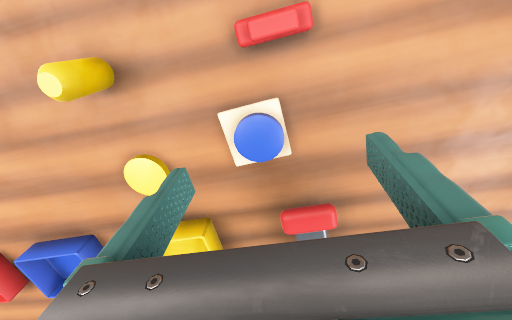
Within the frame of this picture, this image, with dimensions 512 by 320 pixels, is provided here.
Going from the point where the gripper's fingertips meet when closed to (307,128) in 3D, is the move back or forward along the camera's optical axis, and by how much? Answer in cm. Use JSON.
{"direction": "forward", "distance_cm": 6.3}

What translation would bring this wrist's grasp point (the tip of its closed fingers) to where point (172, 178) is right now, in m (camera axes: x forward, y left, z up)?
(-0.006, 0.061, -0.008)

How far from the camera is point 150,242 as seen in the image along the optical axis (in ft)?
0.364

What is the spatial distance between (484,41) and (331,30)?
0.362 feet

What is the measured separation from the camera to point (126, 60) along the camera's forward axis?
0.199 m

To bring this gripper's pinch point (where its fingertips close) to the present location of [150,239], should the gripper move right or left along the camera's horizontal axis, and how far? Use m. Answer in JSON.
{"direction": "left", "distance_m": 0.059}

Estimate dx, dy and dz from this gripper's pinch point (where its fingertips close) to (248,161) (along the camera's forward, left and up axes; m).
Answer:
(0.078, 0.018, 0.002)

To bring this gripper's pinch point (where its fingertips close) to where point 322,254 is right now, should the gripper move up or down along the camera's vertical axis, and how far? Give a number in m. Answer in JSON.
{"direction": "down", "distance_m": 0.019}

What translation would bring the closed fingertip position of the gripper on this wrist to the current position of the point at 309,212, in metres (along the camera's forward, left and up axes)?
(0.058, -0.036, -0.042)

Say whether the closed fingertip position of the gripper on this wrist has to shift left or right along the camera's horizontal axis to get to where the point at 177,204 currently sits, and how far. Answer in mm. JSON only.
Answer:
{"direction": "left", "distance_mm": 55}

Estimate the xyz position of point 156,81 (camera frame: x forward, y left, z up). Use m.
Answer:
(0.205, 0.084, 0.066)

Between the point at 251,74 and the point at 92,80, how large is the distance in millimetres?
120

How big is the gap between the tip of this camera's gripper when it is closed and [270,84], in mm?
81

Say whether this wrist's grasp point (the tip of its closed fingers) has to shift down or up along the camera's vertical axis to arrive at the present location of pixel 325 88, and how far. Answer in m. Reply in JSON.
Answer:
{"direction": "up", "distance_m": 0.062}

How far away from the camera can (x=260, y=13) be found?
0.178m

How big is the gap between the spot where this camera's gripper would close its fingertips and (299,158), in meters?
0.083

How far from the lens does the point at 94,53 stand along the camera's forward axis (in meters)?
0.198

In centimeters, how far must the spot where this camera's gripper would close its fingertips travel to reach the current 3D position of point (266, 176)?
9.0

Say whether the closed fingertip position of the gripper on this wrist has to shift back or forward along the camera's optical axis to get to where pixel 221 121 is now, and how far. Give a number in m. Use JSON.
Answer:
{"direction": "forward", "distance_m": 0.061}

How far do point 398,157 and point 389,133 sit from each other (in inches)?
4.69
